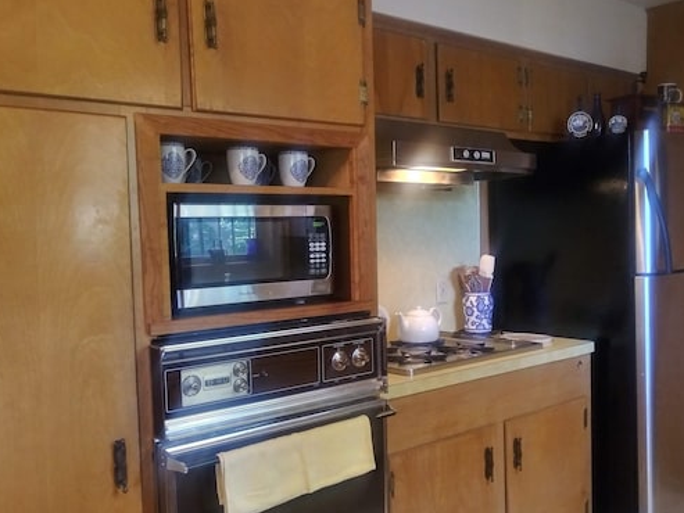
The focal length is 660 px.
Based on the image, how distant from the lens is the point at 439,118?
250 cm

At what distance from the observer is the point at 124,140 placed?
1492 millimetres

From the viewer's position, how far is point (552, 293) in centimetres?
284

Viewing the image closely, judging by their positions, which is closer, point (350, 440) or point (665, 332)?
point (350, 440)

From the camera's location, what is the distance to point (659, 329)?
2.56 m

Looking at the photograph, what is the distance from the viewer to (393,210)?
2.73 meters

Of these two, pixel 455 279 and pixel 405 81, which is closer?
pixel 405 81

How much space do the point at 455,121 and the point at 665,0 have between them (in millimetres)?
1510

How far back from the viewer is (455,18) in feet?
8.37

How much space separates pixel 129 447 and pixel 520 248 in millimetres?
1992

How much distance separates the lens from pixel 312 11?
70.1 inches

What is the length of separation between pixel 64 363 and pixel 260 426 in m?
0.47

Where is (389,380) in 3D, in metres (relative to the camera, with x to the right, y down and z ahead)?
(0.15, 0.38, 2.03)

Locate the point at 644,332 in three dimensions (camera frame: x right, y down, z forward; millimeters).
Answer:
(1186, 296, 2533)

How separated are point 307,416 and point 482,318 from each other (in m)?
1.32

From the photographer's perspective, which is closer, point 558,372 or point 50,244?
point 50,244

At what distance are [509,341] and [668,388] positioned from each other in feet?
2.20

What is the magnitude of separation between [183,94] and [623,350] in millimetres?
1958

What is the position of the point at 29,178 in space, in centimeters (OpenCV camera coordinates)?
(-62, -16, 137)

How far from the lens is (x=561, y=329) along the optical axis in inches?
111

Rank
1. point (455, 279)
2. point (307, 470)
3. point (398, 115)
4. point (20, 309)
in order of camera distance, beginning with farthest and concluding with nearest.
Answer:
1. point (455, 279)
2. point (398, 115)
3. point (307, 470)
4. point (20, 309)

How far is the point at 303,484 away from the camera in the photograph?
165cm

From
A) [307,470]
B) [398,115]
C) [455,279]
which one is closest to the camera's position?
[307,470]
